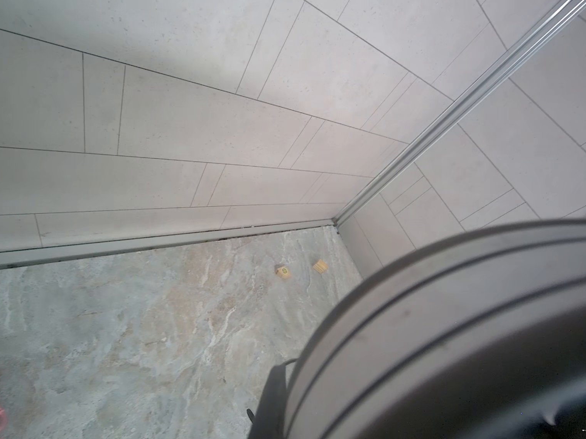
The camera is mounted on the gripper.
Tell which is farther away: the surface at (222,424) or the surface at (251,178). The surface at (251,178).
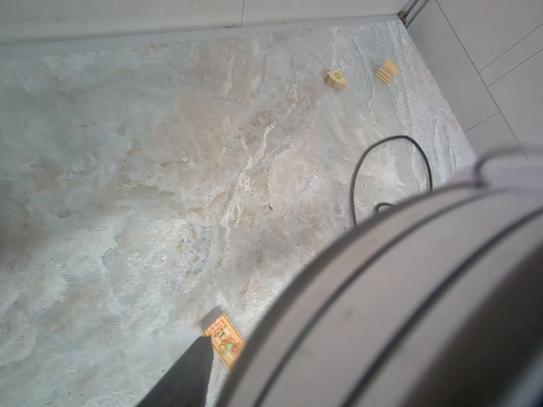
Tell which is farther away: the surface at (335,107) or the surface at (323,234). The surface at (335,107).
